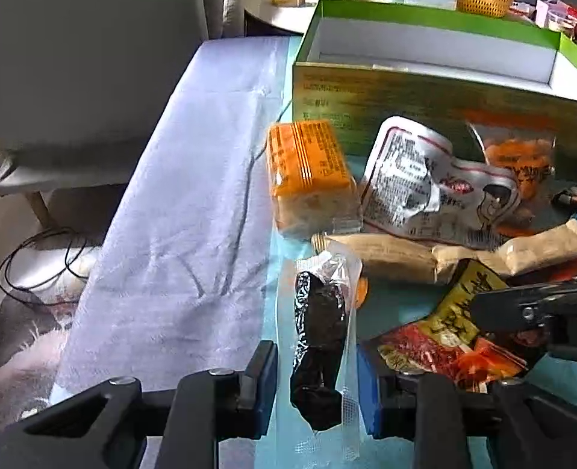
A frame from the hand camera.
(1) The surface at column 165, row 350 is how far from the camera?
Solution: Close to 0.204 metres.
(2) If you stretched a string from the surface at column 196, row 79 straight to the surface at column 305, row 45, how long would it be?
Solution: My estimate is 0.146 metres.
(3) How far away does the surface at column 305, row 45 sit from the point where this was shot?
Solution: Around 0.338 metres.
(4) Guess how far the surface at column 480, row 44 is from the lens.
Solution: Depth: 0.435 metres.
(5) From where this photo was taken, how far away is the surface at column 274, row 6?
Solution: The surface at column 274, row 6 sits about 0.996 metres away.
